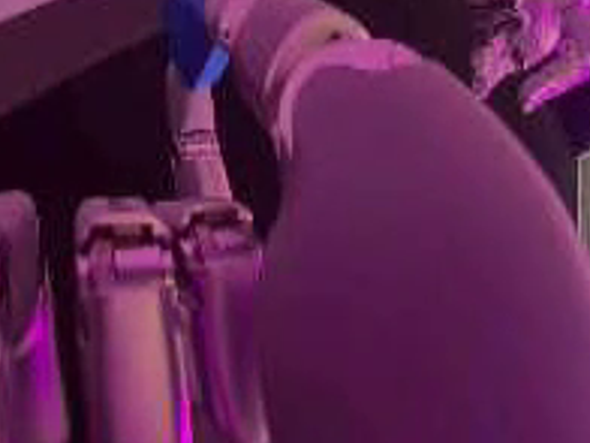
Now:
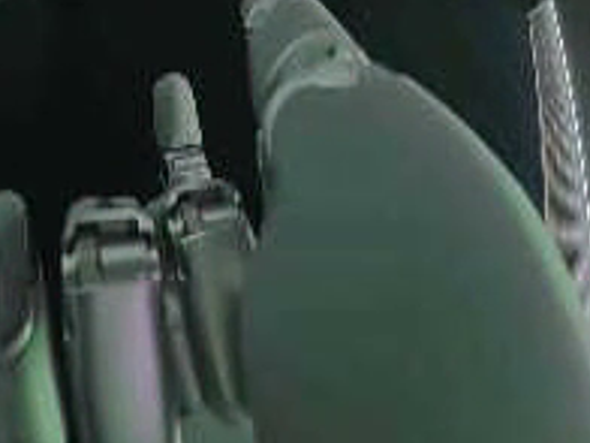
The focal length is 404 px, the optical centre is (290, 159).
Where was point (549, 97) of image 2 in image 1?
out of view
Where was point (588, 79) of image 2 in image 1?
out of view
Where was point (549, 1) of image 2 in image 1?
out of view
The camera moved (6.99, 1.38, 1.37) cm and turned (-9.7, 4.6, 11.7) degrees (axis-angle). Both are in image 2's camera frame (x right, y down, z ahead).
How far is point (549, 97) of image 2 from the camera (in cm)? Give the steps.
Same point in image 1: out of view, so can't triangulate
Estimated depth ~ 193.5 cm
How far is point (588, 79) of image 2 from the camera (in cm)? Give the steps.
Same point in image 1: out of view, so can't triangulate
Estimated depth ~ 179.0 cm
